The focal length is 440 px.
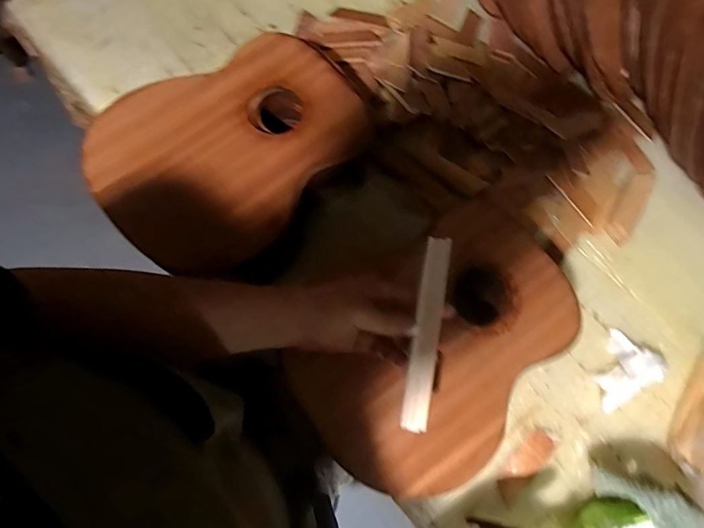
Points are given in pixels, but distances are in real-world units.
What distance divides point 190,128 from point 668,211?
2.370 feet

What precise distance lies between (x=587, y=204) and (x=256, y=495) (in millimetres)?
548

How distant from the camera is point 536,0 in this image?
592 millimetres

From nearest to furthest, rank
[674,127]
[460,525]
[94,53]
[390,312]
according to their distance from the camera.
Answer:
[390,312] → [460,525] → [674,127] → [94,53]

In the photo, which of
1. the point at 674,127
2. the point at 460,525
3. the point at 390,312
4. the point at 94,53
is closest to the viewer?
the point at 390,312

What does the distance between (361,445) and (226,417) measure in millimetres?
154

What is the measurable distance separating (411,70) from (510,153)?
186 millimetres

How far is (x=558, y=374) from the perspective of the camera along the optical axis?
1.776ft

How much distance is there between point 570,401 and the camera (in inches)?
21.01

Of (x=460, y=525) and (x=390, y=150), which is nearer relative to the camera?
(x=460, y=525)

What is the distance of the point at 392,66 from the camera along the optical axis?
0.63 metres

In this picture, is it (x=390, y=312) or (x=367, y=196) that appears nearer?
(x=390, y=312)

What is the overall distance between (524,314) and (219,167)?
0.37m

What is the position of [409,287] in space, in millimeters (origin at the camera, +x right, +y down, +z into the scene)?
(55, 23, 416)

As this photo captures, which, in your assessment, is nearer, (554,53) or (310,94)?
(310,94)

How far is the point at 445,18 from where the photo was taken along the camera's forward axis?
68.8cm

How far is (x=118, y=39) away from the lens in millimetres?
672

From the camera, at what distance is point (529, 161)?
0.61 m

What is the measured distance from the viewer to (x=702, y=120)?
0.54 m

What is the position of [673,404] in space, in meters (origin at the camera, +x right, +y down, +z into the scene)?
(0.406, 0.177, 0.536)

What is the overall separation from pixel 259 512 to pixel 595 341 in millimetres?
465

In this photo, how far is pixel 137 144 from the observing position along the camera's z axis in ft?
1.67

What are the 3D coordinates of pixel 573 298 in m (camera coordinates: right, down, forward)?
(0.239, 0.037, 0.462)
